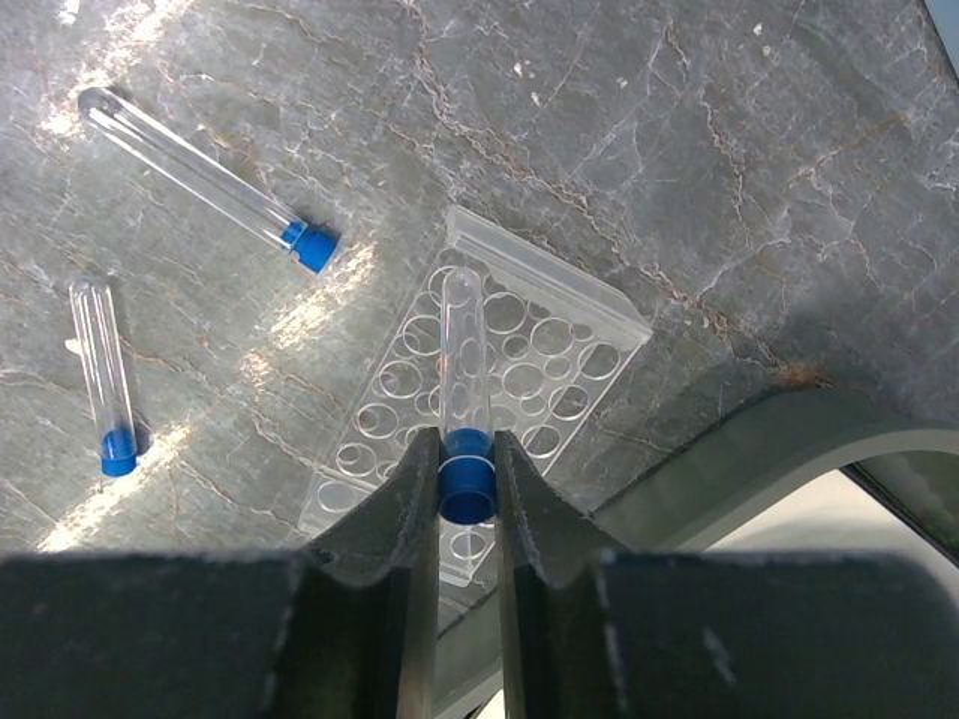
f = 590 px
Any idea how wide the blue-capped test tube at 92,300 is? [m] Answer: 0.015 m
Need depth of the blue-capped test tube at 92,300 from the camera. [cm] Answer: 21.5 cm
